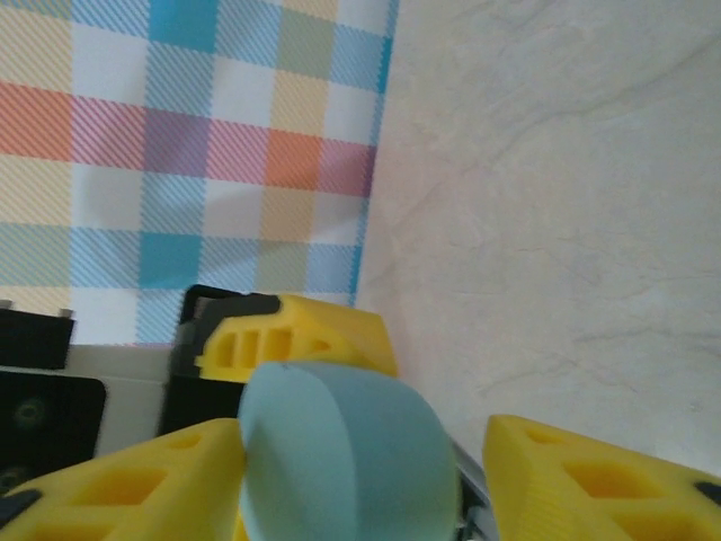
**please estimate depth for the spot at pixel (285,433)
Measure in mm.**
84 millimetres

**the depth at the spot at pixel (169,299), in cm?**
68.4 centimetres

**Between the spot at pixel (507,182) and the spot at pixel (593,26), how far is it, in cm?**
14.4 centimetres

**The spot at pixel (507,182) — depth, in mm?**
440 millimetres

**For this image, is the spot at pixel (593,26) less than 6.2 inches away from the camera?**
no

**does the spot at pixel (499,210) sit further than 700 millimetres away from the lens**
no

